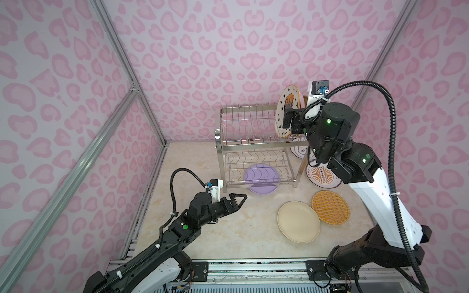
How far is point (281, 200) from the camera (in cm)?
95.5
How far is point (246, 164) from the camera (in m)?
1.052
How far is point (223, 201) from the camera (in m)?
0.658
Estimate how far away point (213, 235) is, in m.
0.844
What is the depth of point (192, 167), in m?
1.094
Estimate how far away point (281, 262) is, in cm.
77.8
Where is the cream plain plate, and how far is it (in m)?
(297, 222), 0.868 m
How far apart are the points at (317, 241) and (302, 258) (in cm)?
10.3
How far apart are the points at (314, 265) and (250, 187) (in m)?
0.436
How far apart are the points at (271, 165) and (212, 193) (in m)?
0.467
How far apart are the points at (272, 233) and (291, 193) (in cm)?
23.9
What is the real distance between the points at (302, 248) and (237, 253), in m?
0.289
